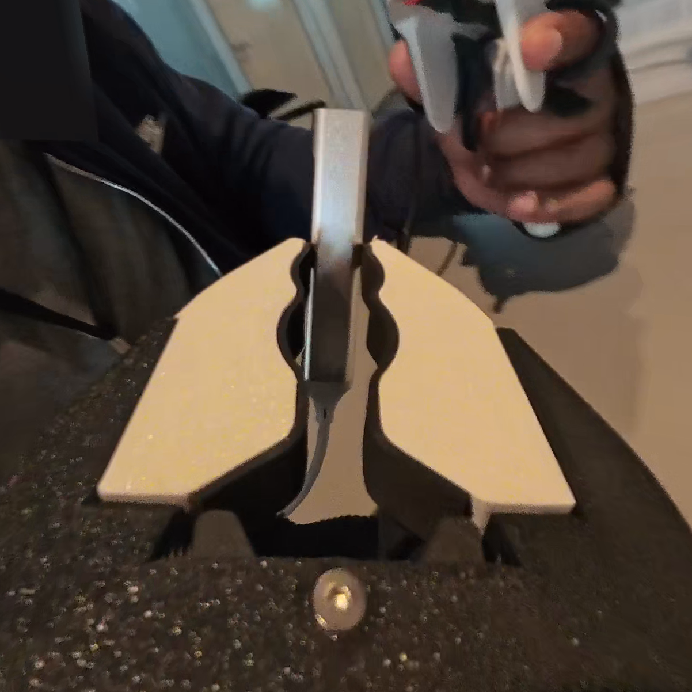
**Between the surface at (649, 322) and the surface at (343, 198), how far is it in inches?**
6.7in

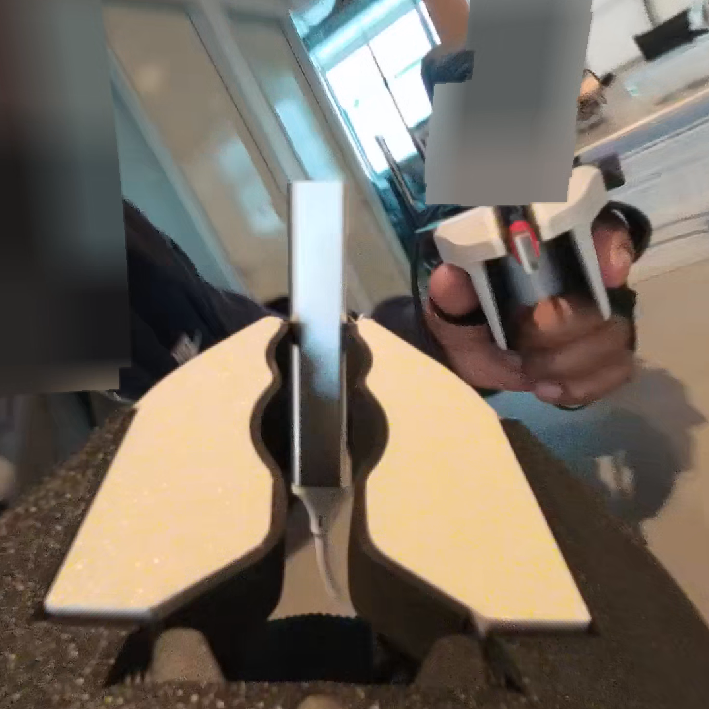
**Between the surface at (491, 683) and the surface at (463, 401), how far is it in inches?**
1.9in

